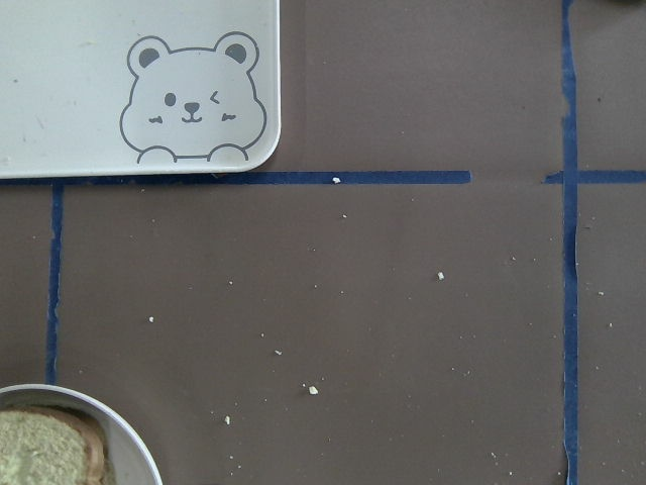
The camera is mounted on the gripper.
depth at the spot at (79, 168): 37.1 cm
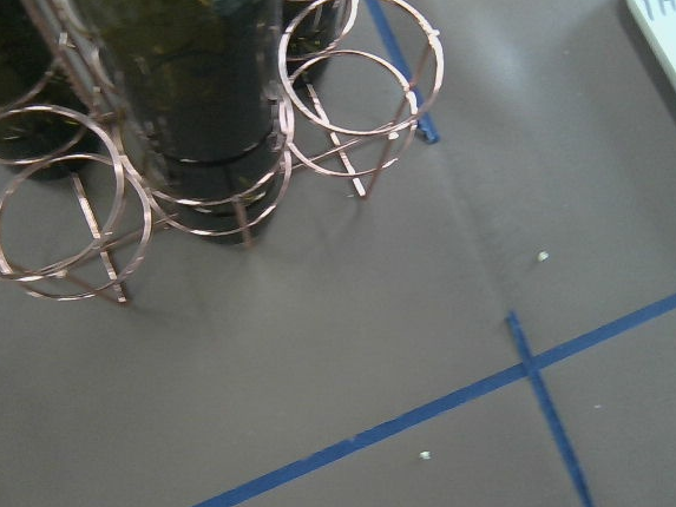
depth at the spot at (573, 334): 38.9 cm
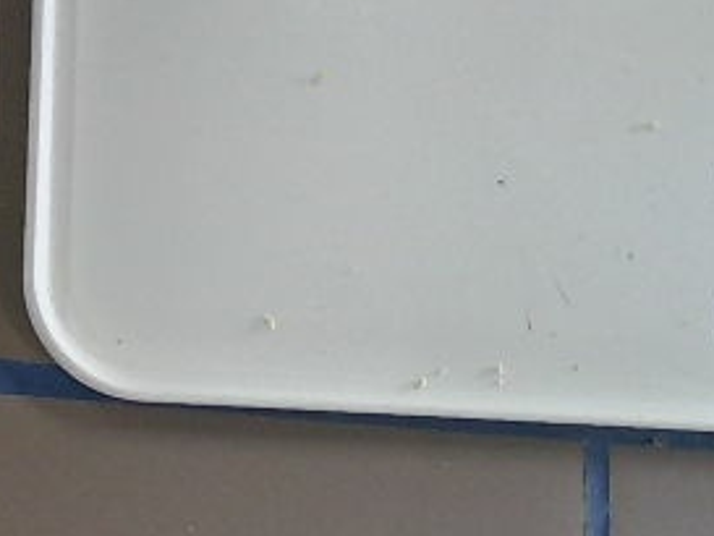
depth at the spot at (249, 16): 38.7 cm
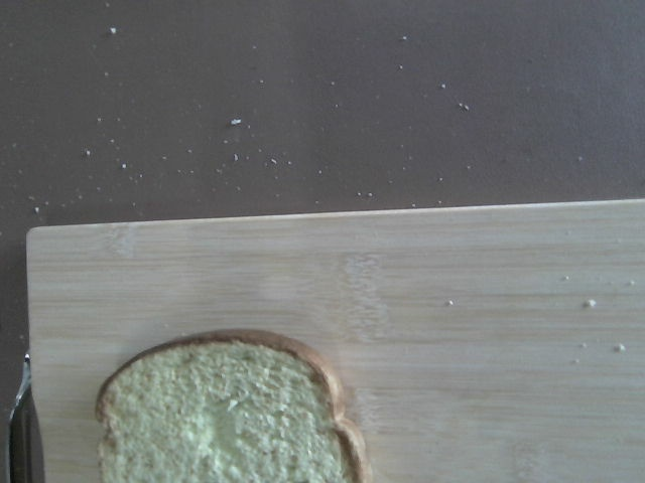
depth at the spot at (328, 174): 21.6 cm
